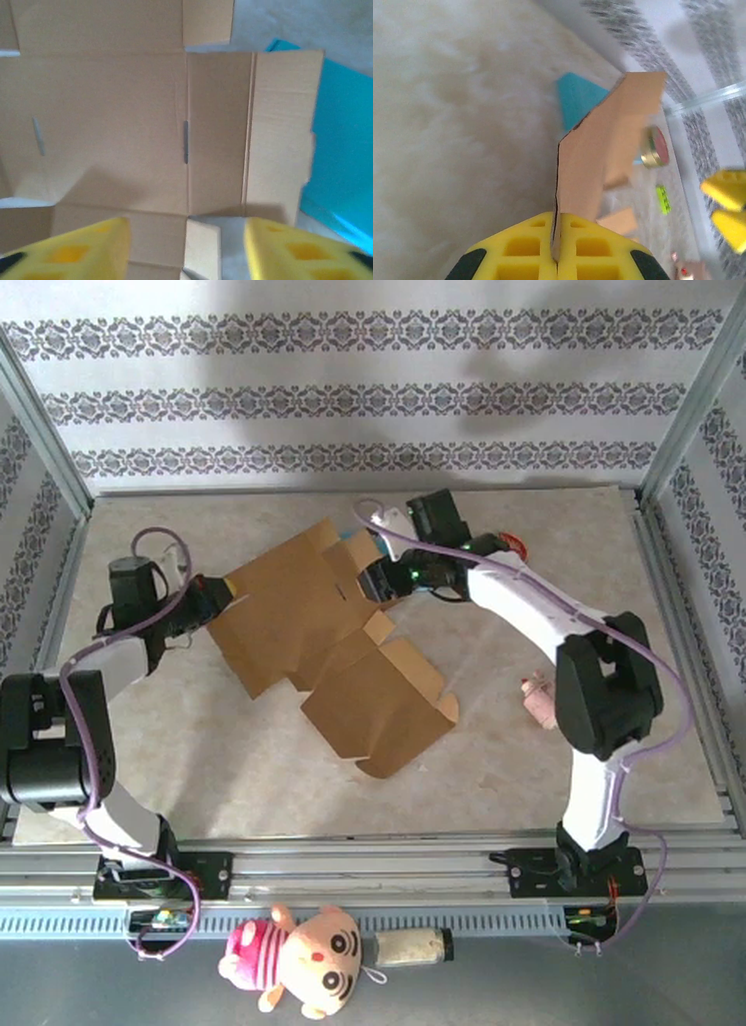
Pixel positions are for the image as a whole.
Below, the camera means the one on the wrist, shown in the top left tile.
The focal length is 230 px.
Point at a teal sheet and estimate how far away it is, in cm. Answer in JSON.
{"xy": [344, 169], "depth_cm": 19.0}
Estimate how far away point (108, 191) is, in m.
0.233
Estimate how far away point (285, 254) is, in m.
0.063
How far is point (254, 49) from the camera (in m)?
0.277
